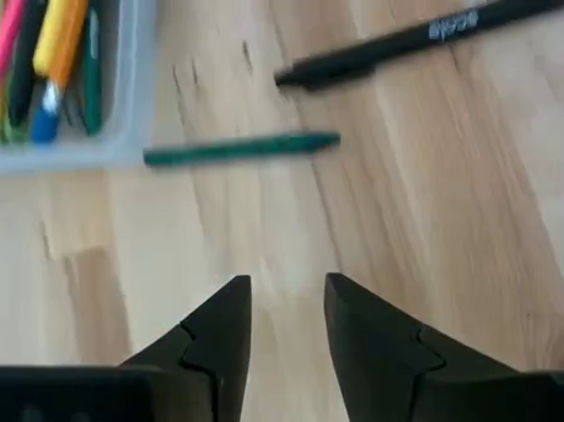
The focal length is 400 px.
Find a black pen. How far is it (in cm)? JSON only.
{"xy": [344, 65], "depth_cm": 16.8}
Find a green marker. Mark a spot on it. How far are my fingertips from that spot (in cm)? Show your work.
Where the fingertips would meet: at (290, 295), depth ≈ 11.0 cm
Green marker: at (304, 142), depth ≈ 17.3 cm
Forward = object depth - fingertip depth = 17.3 - 11.0 = 6.3 cm
Right of the fingertips ≈ 1.2 cm
Down from the fingertips ≈ -5.5 cm
Total distance = sqrt(forward^2 + right^2 + down^2) = sqrt(6.3^2 + 1.2^2 + (-5.5)^2) = 8.4 cm
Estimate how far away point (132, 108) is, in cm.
16.0
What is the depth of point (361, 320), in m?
0.078
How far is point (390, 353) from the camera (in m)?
0.066
